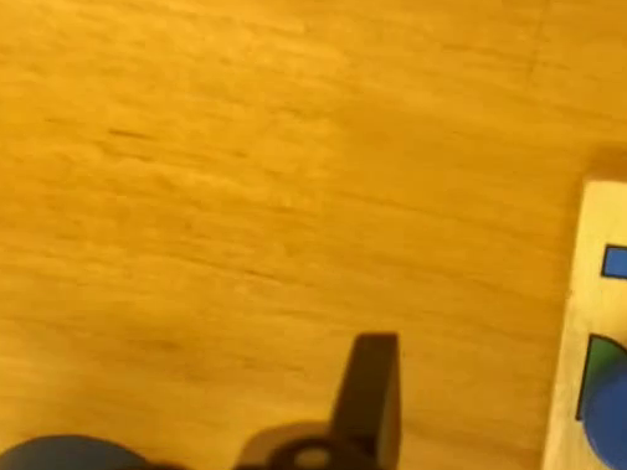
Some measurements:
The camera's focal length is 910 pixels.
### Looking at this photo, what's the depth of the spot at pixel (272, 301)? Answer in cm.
28.2

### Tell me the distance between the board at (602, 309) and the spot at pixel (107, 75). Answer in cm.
15.6

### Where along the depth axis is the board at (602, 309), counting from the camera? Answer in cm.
25.3

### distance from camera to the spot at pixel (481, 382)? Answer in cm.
27.4

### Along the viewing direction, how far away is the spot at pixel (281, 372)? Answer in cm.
28.7

